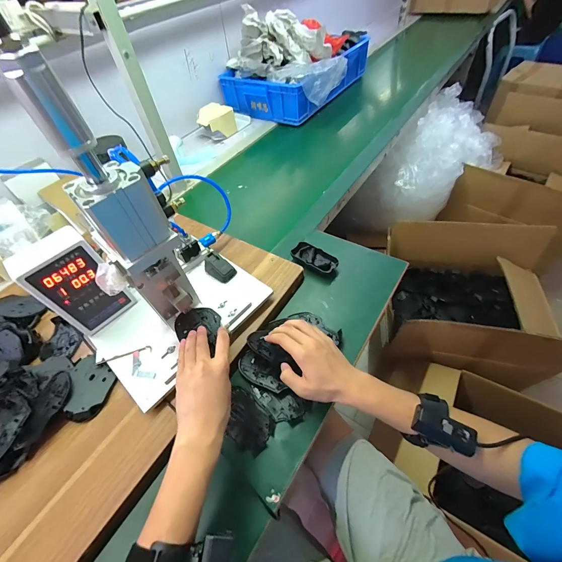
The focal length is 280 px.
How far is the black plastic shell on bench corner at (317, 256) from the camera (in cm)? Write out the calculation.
Edge pixels: (293, 248), (337, 268)
Real size ≈ 11.2 cm
Size in the image = √((337 - 293)² + (268 - 248)²) = 48 px
Depth = focal length · real size / size in the image = 280 · 11.2 / 48 = 65.3 cm
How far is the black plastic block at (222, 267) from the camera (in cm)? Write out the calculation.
Edge pixels: (205, 257), (232, 278)
Real size ≈ 7.3 cm
Size in the image = √((232 - 205)² + (278 - 257)²) = 34 px
Depth = focal length · real size / size in the image = 280 · 7.3 / 34 = 60.1 cm
